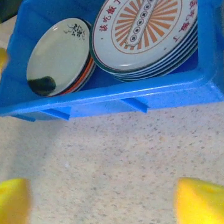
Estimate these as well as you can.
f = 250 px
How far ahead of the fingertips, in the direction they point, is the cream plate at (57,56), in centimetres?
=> About 37.6 centimetres along the axis.
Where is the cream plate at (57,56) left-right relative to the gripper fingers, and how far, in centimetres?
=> That's 8.0 centimetres left.
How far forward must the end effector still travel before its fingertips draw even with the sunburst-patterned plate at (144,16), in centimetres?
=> 29.5 centimetres ahead.
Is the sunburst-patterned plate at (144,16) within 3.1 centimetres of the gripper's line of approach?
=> No
